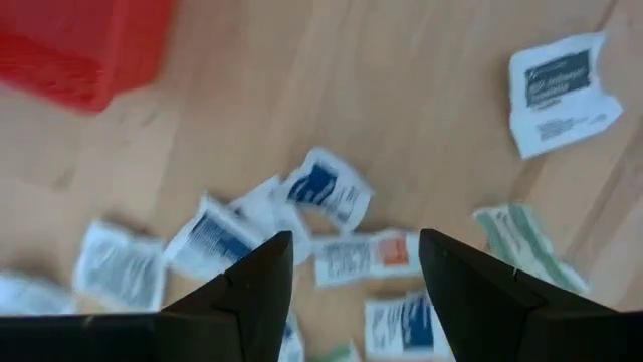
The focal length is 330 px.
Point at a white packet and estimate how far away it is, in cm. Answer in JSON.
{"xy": [564, 109], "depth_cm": 16.8}
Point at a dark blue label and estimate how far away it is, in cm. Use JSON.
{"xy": [313, 187], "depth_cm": 17.8}
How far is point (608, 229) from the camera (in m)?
0.186
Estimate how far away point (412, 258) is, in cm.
18.7
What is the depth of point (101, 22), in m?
0.161
